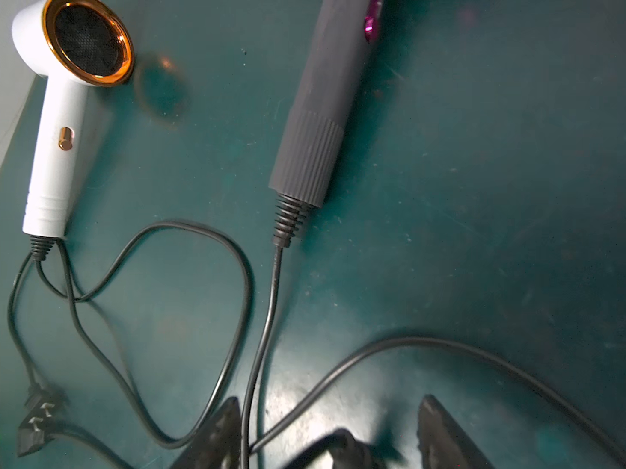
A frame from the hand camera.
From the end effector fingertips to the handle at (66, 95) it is 41.0 cm.
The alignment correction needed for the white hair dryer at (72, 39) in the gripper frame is 26.0 cm to the left and 13.5 cm up.
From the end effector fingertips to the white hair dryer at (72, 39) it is 40.7 cm.
